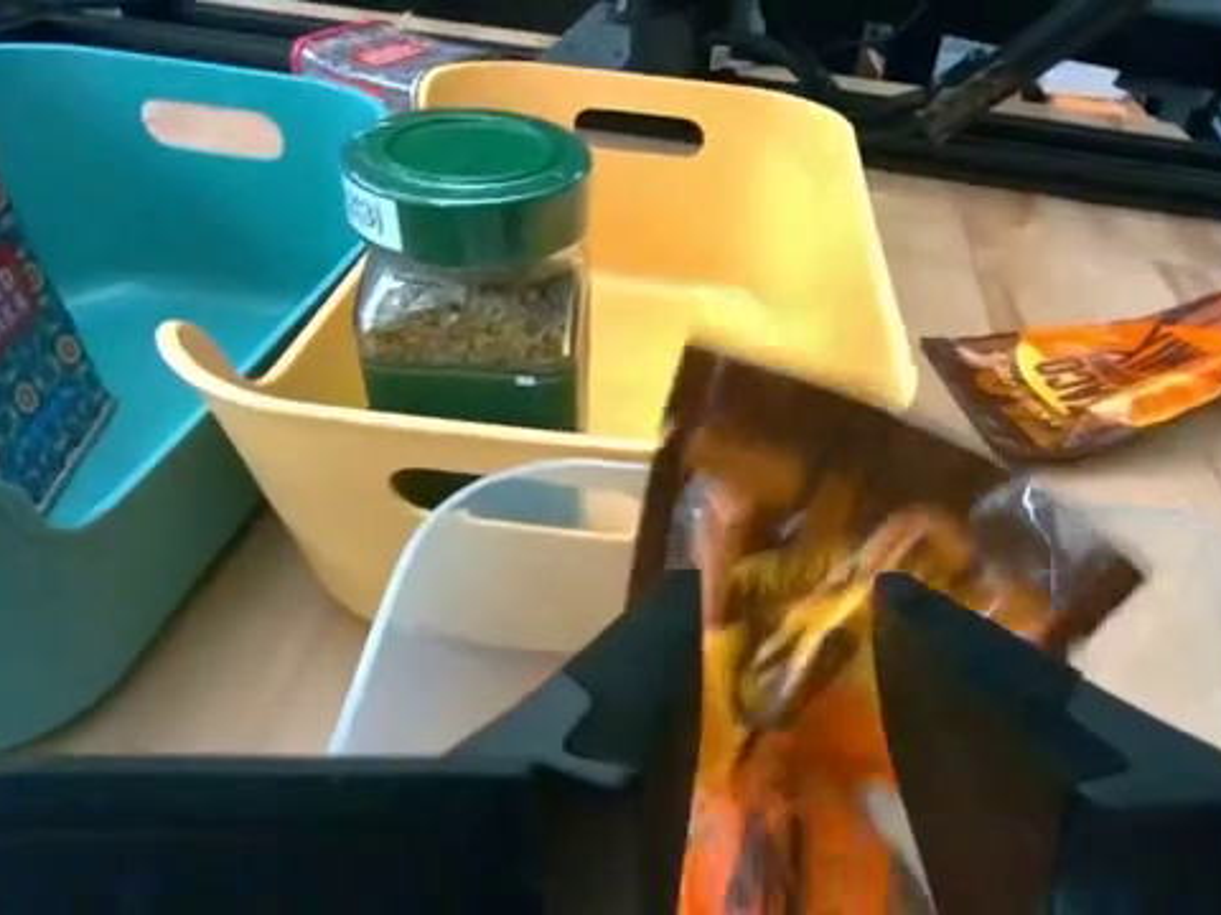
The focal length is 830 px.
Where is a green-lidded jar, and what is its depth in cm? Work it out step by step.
Pixel: (466, 179)
Edge pixels: (367, 265), (583, 271)
Size in pixels = √((583 - 367)² + (271 - 265)²) = 216 px
True size ≈ 3.9 cm
Distance from the camera = focal length · true size / size in pixels = 830 · 3.9 / 216 = 15.0 cm
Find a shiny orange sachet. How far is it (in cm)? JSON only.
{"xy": [1059, 390], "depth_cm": 29.5}
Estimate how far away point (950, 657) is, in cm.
7.8
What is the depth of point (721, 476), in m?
0.11
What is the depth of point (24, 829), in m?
0.04
